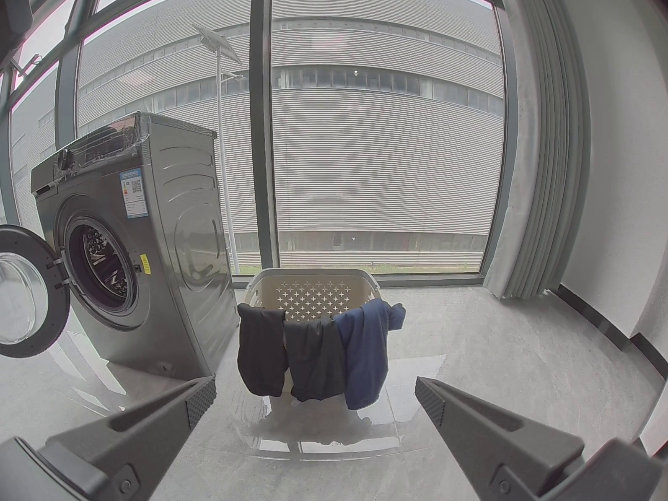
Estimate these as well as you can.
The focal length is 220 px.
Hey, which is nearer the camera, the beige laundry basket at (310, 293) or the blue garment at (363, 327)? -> The blue garment.
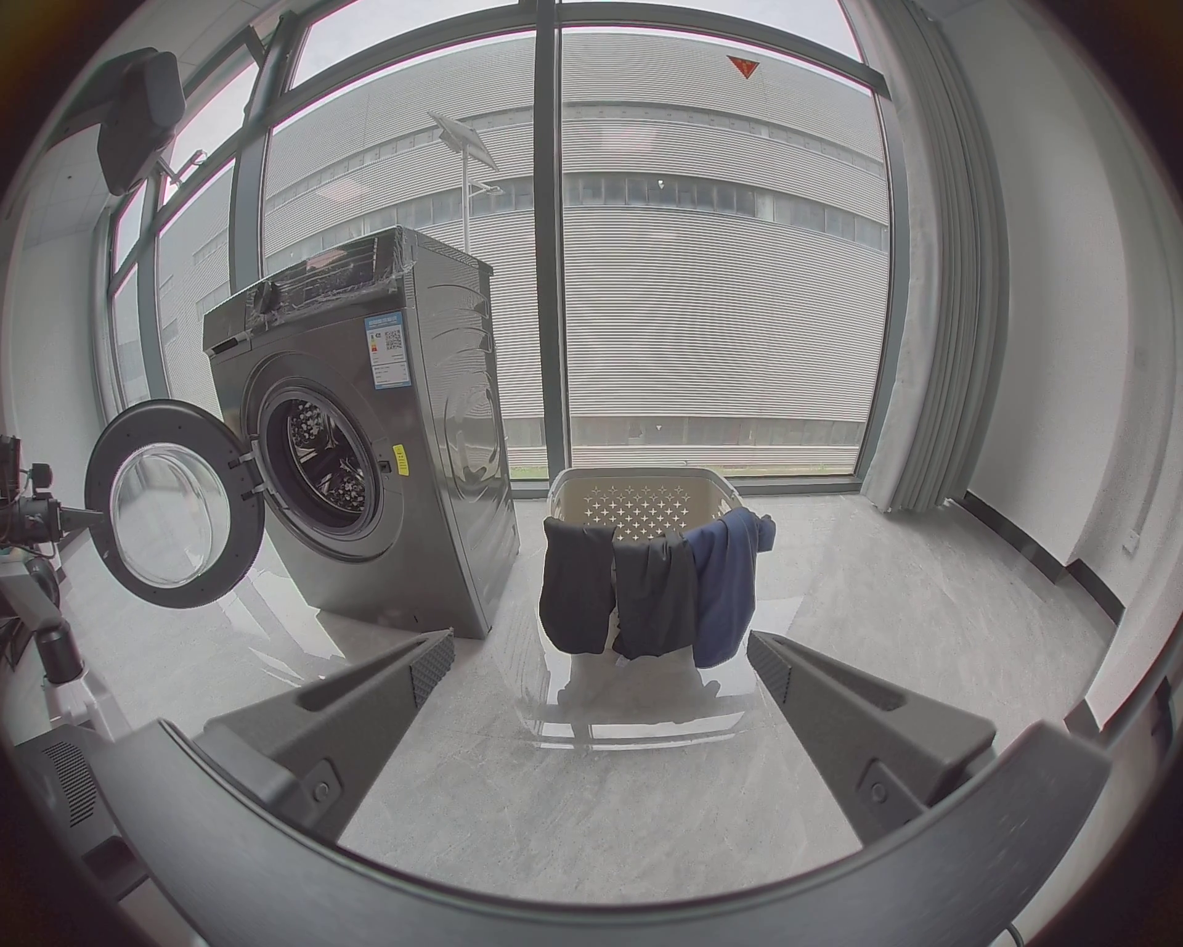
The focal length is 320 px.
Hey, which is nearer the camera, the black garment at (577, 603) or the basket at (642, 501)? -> The black garment.
